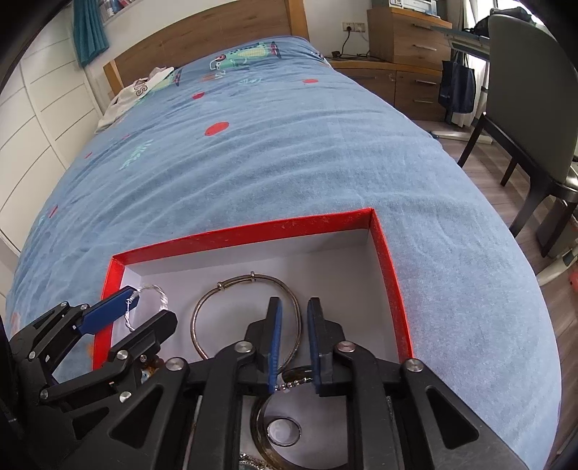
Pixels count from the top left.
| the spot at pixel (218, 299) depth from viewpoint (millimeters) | 145 |
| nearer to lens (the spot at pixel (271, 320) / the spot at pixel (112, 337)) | spot at pixel (271, 320) |
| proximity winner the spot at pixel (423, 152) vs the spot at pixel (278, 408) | spot at pixel (278, 408) |
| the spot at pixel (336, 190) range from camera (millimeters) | 182 |
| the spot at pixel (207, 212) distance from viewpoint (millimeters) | 196 |
